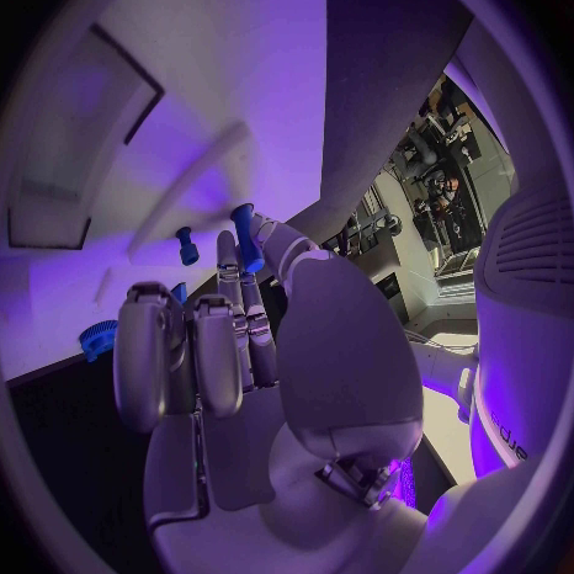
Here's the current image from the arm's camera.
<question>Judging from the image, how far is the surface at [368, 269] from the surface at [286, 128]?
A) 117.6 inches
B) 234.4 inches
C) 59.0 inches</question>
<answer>C</answer>
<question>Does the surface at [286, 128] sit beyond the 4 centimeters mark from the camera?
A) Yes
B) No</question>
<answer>A</answer>
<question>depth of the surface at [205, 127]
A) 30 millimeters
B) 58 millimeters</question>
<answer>B</answer>
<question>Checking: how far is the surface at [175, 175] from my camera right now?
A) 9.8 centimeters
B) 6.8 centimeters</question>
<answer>B</answer>
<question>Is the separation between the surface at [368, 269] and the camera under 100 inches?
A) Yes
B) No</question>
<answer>A</answer>
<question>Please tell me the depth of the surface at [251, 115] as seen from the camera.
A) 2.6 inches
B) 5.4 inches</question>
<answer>A</answer>
